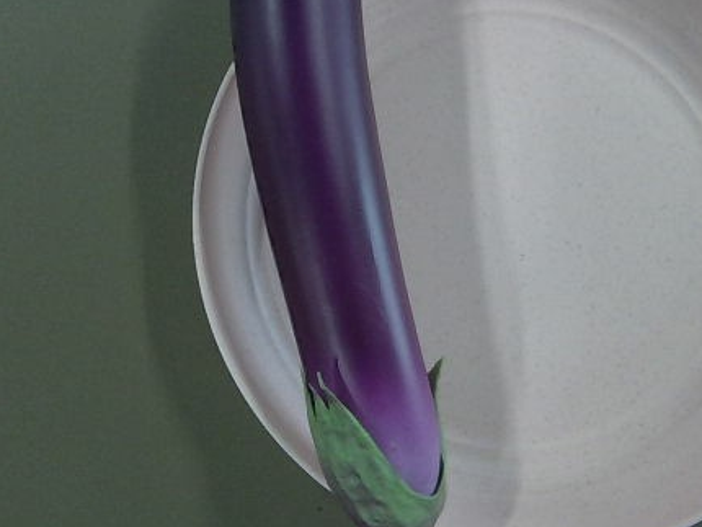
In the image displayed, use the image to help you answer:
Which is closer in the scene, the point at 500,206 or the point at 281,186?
the point at 281,186

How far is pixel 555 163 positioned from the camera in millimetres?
287

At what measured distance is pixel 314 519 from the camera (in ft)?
0.915

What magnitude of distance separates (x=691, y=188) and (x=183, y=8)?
20.6cm

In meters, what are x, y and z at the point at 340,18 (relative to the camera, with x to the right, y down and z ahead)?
(-0.003, -0.074, 0.226)

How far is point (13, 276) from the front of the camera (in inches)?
11.12

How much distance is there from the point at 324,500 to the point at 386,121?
142mm

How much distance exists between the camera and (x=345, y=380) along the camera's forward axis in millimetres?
221

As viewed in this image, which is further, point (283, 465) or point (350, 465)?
point (283, 465)

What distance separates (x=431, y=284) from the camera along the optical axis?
28.2cm

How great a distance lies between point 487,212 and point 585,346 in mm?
60

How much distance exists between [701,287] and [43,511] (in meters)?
0.255

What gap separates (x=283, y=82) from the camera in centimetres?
22.1

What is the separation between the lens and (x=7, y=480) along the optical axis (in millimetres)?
277

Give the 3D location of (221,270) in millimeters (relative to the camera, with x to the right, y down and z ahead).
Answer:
(-45, 2, 263)

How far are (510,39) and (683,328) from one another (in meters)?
0.125

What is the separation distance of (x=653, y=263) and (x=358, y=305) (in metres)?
0.128

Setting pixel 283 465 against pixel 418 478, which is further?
pixel 283 465

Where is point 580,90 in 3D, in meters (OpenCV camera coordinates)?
(0.087, -0.066, 0.290)

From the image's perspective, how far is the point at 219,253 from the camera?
0.863ft

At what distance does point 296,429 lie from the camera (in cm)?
25.6
